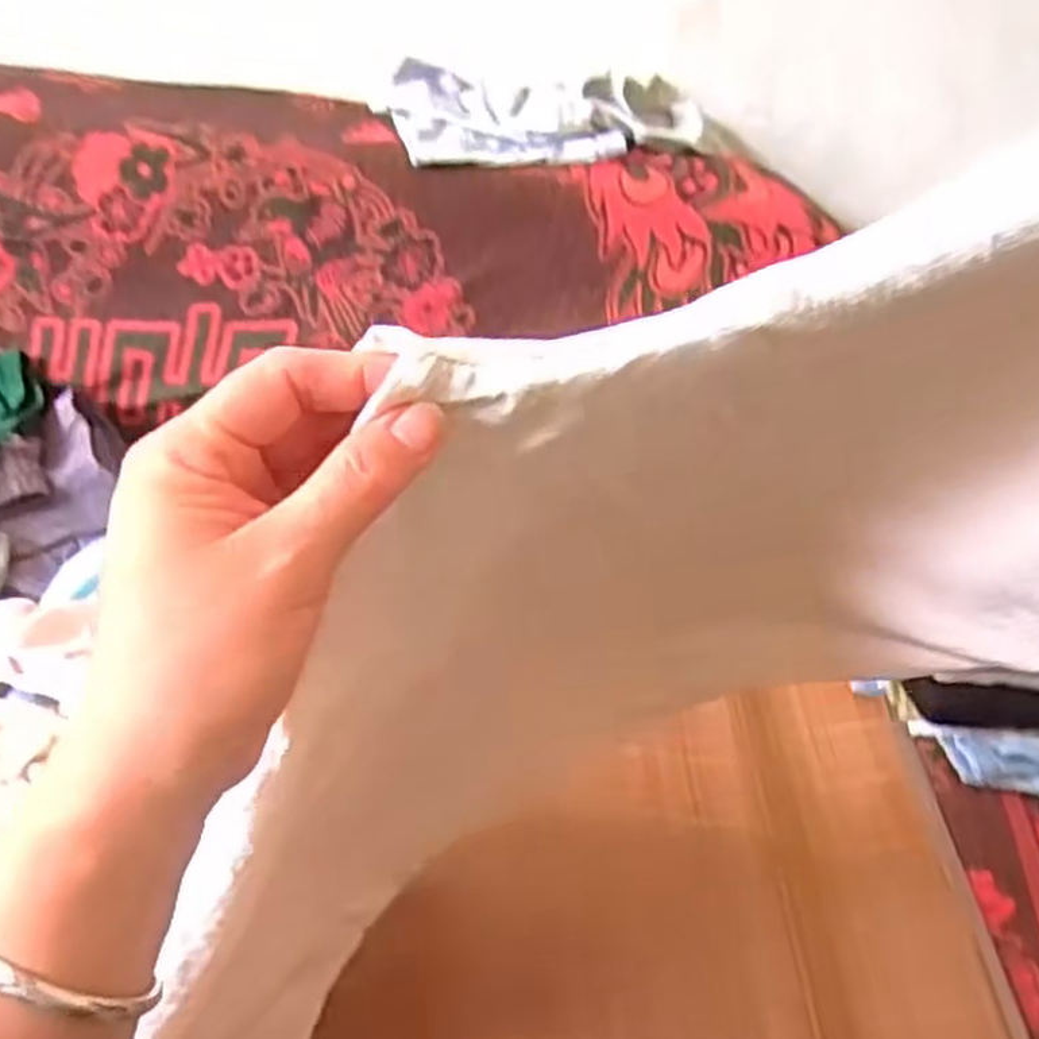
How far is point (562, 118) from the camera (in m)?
0.938
